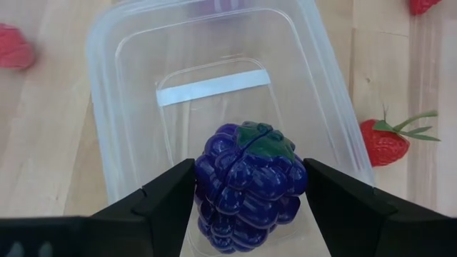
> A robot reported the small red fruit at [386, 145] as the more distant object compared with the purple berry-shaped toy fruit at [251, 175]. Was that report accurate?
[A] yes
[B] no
A
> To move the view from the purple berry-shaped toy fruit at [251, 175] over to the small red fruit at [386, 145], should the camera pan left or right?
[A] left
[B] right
B
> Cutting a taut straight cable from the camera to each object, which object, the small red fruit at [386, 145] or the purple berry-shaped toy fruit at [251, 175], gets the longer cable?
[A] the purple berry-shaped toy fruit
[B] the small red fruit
B
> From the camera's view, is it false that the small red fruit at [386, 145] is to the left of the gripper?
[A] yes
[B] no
A
